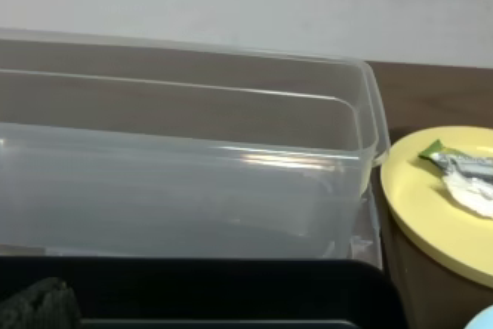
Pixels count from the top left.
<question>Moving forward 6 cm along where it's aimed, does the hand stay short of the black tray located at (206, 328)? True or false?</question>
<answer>True.</answer>
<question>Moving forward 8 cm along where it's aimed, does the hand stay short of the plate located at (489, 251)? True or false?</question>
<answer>True.</answer>
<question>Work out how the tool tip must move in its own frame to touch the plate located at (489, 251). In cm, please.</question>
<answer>Right 13.8 cm / down 14.9 cm / forward 19.2 cm.</answer>
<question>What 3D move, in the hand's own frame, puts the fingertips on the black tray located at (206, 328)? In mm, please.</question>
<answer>Left 47 mm / down 146 mm / forward 123 mm.</answer>
